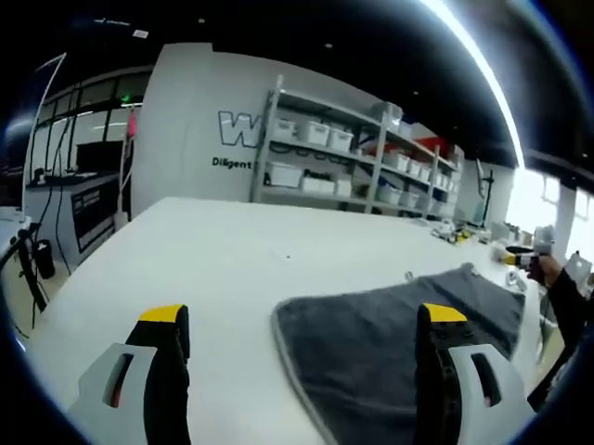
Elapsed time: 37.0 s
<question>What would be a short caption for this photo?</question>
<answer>Gripper's view of an indoor workspace</answer>
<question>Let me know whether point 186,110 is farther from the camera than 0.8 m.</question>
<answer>Yes.</answer>
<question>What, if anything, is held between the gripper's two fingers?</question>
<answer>The gripper isn't holding anything.</answer>
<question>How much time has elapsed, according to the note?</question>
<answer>37.0 seconds</answer>
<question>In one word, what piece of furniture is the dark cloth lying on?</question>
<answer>Table</answer>
